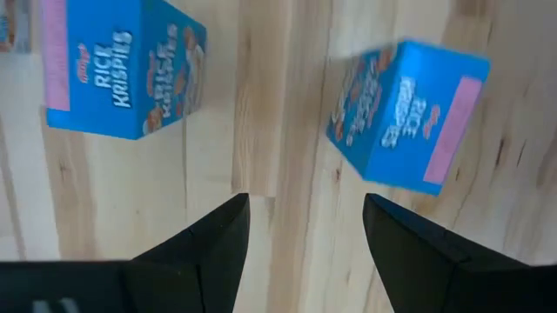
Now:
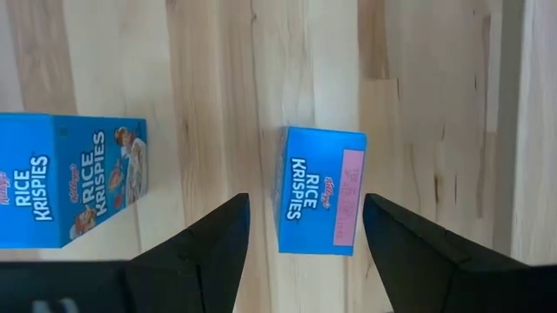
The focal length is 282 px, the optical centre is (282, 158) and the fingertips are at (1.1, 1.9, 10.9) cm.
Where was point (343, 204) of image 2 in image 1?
[444, 138]
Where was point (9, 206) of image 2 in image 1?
[87, 85]
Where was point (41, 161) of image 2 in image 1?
[125, 38]
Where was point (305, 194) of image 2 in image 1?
[407, 121]
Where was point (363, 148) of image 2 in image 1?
[483, 78]
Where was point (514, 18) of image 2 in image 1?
out of view
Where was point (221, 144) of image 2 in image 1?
[284, 67]
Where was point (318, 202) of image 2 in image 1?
[418, 132]
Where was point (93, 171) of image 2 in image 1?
[165, 67]
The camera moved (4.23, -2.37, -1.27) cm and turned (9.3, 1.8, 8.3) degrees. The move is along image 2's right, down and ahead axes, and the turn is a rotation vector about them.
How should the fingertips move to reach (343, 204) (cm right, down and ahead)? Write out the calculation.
Same point in image 1: (444, 138)
Lens distortion: small
With the camera's turn undone = (444, 138) rotated by (-9.3, -1.8, -8.3) degrees = (431, 162)
Disparity in x = 431 - 343 = 88 px
Pixels from centre = 431 - 282 = 149 px
Depth = (focal length * move right - pixels from centre * move ahead) / disparity = (282 * 4.23 - 149 * (-1.27)) / 88 = (1192.86 - (-189.23)) / 88 = 1382.09 / 88 = 15.7 cm
Right of the camera = (x - centre x) * depth / focal length = (343 - 282) * 15.7 / 282 = 3.4 cm
Down from the camera = (y - centre y) * depth / focal length = (204 - 158) * 15.7 / 282 = 2.6 cm
Offset = (right, down, depth) - fingertips = (3.4, 2.6, 15.7) - (1.1, 1.9, 10.9) = (2.3, 0.7, 4.8) cm
Between the fingers? no
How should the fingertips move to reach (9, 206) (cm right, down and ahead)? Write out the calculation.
Same point in image 1: (87, 85)
Lens distortion: small
With the camera's turn undone = (87, 85) rotated by (-9.3, -1.8, -8.3) degrees = (73, 160)
Disparity in x = 73 - 9 = 64 px
Pixels from centre = 73 - 282 = -209 px
Depth = (focal length * move right - pixels from centre * move ahead) / disparity = (282 * 4.23 - (-209) * (-1.27)) / 64 = (1192.86 - 265.43) / 64 = 927.43 / 64 = 14.5 cm
Right of the camera ≈ -14.2 cm
Down from the camera ≈ 2.5 cm
Offset = (right, down, depth) - fingertips = (-14.2, 2.5, 14.5) - (1.1, 1.9, 10.9) = (-15.3, 0.6, 3.6) cm
Between the fingers? no
